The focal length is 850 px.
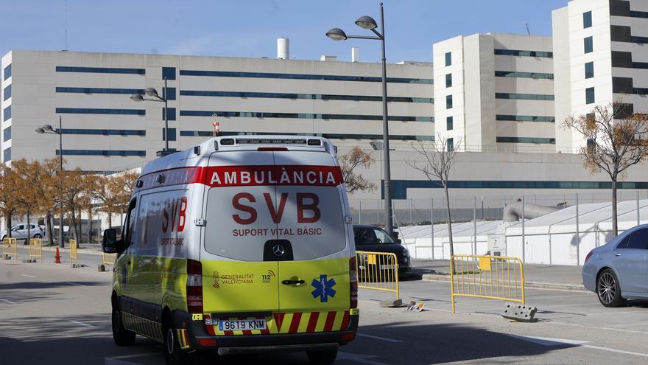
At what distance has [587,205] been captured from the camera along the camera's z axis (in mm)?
35000

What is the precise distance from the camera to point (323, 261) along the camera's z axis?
30.5 ft

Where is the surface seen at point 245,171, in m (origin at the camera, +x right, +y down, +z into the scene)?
(-0.84, -0.12, 9.18)

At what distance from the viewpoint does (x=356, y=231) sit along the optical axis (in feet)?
83.9

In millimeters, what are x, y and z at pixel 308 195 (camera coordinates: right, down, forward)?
(-174, 137, 9367)

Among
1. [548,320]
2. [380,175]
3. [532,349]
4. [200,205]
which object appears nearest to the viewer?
[200,205]

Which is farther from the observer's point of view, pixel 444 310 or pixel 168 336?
pixel 444 310

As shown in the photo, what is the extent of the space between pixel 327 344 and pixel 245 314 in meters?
0.95

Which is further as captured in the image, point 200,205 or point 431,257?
point 431,257

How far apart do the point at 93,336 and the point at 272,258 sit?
5474 mm

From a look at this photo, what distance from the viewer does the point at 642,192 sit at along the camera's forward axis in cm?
7694

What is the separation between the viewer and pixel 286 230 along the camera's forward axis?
9203mm

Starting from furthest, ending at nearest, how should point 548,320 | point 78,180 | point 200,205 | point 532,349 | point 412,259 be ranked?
point 78,180, point 412,259, point 548,320, point 532,349, point 200,205

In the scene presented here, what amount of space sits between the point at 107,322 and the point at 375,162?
213 ft

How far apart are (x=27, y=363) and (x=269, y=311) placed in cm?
369

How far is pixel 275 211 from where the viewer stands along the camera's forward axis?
9219 millimetres

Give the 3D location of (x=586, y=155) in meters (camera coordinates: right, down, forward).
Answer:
(8.96, -0.93, 29.14)

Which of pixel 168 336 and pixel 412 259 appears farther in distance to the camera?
pixel 412 259

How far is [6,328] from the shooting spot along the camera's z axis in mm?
14805

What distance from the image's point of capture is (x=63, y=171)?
67.2m

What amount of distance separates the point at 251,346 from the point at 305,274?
37.5 inches

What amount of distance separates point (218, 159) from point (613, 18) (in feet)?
249

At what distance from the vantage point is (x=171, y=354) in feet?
31.0
